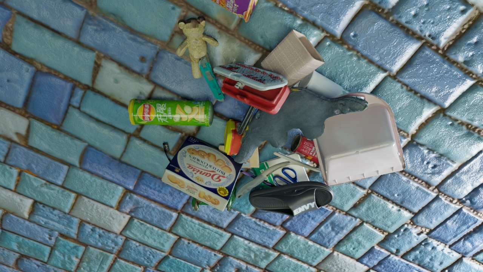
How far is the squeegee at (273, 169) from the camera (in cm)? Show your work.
Opposite edges: (235, 196), (320, 169)
True span parallel to the image plane ≈ 25.4 cm
Apparent span = √((320 - 235)² + (196 - 169)²) = 89 px
Focal length ≈ 350 px
Distance from the camera = focal length × true span / apparent span = 350 × 25.4 / 89 = 99.9 cm
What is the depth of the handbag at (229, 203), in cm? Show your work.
Opposite edges: (193, 209), (235, 197)
True span parallel to the image plane ≈ 13.5 cm
Apparent span = √((235 - 193)² + (209 - 197)²) = 44 px
Distance from the camera = focal length × true span / apparent span = 350 × 13.5 / 44 = 107.4 cm
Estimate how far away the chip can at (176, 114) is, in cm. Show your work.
Opposite edges: (127, 111), (213, 113)
True span parallel to the image plane ≈ 23.0 cm
Apparent span = √((213 - 127)² + (113 - 111)²) = 86 px
Distance from the camera = focal length × true span / apparent span = 350 × 23.0 / 86 = 93.6 cm
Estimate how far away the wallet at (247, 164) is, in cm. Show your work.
Opposite edges: (218, 149), (258, 152)
True span parallel to the image plane ≈ 11.8 cm
Apparent span = √((258 - 218)² + (152 - 149)²) = 40 px
Distance from the camera = focal length × true span / apparent span = 350 × 11.8 / 40 = 103.2 cm
